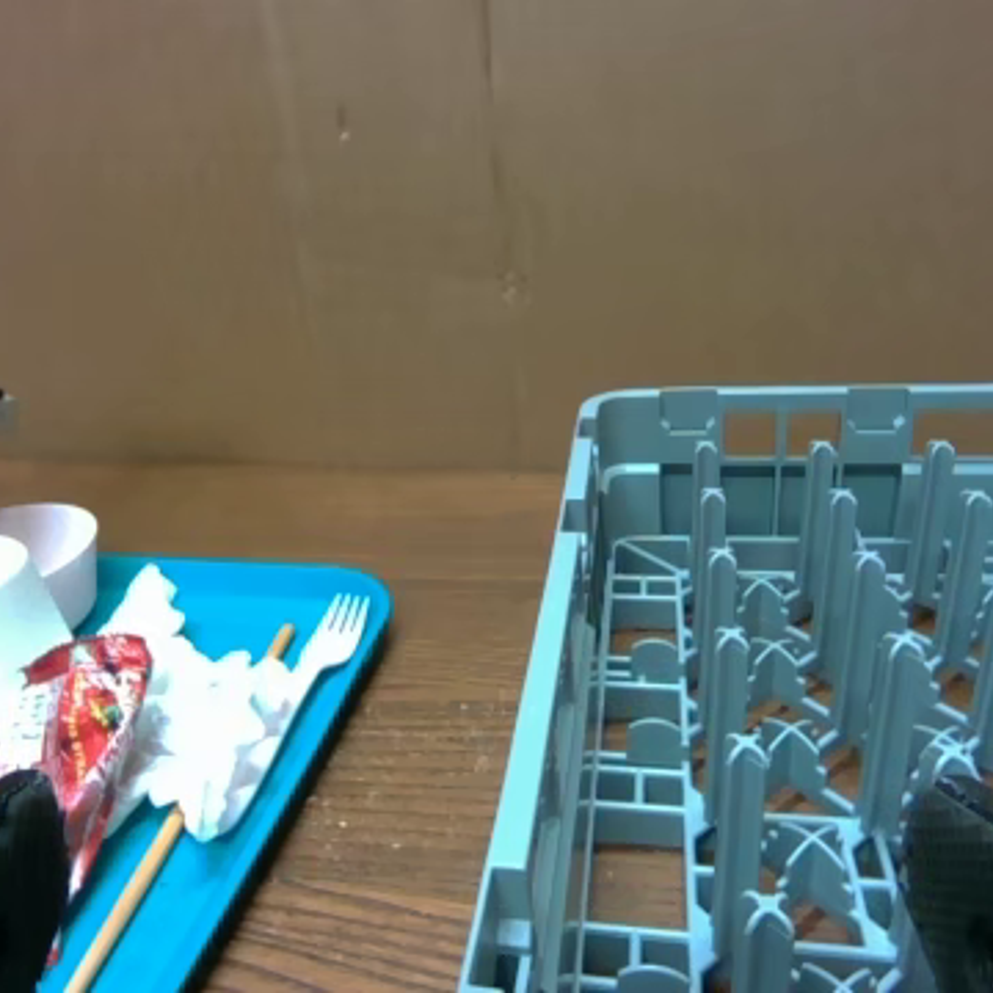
If I push the red wrapper from its right side, will it move toward the centre or away from the centre of the photo?
away from the centre
Which side of the gripper, right or left, faces toward the red wrapper in the camera image?
left
